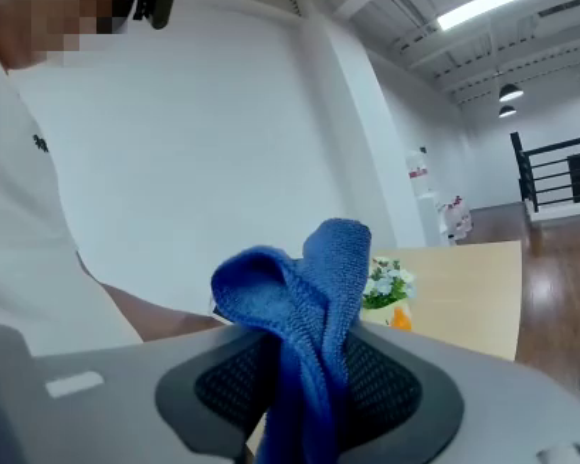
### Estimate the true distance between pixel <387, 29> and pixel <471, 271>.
3.04 m

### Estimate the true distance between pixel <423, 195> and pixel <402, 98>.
1.56 m

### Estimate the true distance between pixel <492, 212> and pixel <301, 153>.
4.26 m

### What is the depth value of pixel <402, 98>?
2.35 m

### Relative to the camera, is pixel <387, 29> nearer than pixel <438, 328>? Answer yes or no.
No

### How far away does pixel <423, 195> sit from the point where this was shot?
1.83 m

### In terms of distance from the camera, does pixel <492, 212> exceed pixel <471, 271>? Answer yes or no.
Yes

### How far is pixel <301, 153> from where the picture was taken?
1.29 m

